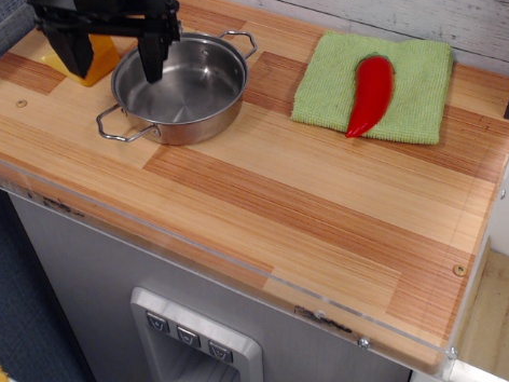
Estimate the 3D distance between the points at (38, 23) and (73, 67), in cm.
3.9
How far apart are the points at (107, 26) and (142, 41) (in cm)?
2.8
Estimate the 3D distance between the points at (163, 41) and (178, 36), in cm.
1.2
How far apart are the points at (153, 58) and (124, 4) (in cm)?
4.2
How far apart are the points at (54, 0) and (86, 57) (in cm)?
6.2
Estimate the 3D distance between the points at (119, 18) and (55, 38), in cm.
4.5
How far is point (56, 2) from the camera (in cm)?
43.0
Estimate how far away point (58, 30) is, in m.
0.439
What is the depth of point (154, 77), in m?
0.465
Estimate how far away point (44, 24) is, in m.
0.439
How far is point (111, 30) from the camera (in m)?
0.445
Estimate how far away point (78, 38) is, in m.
0.465
